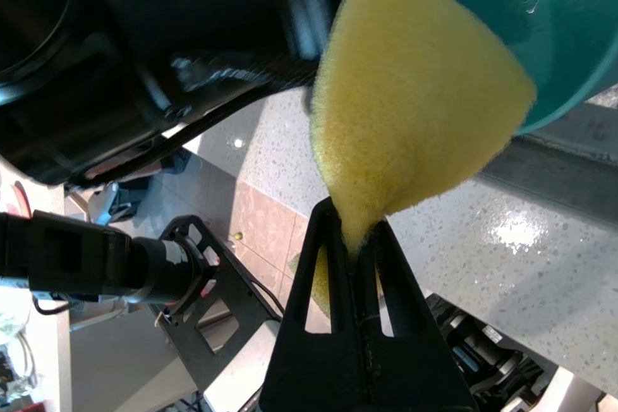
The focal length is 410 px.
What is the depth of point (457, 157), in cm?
11.0
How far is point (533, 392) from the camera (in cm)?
98.9
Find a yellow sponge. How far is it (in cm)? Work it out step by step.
Location: (425, 92)
Endpoints: (313, 152), (490, 31)
Size in pixels = sqrt((490 - 313)**2 + (152 - 31)**2) = 214 px
Physical size ~ 5.7 cm
Distance from the camera = focal length * physical size / size in pixels = 410 * 5.7 / 214 = 10.9 cm
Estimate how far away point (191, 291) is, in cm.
57.9
